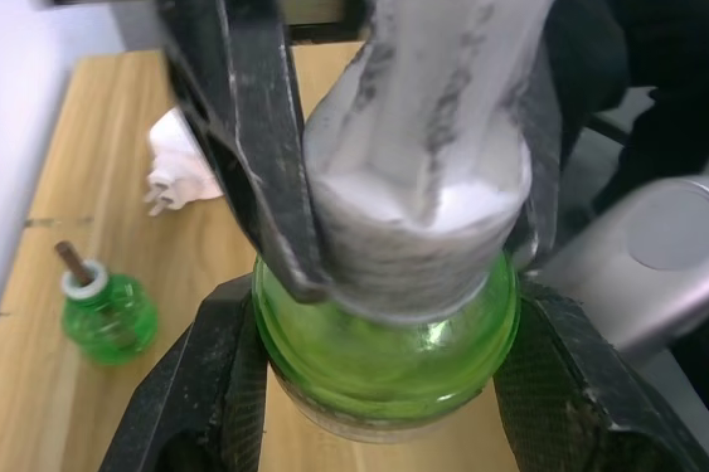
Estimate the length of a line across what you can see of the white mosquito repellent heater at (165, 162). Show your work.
Physical size ≈ 5.3 cm
Edges: (149, 130), (186, 203)
Size in the image = √((186 - 149)² + (203 - 130)²) = 82 px
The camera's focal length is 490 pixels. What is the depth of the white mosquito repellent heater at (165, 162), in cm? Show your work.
Depth = focal length · physical size / size in the image = 490 · 5.3 / 82 = 31.7 cm
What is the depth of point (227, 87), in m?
0.06
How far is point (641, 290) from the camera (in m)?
0.31
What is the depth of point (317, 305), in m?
0.06
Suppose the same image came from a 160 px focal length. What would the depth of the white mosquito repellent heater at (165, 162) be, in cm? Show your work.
Depth = focal length · physical size / size in the image = 160 · 5.3 / 82 = 10.3 cm
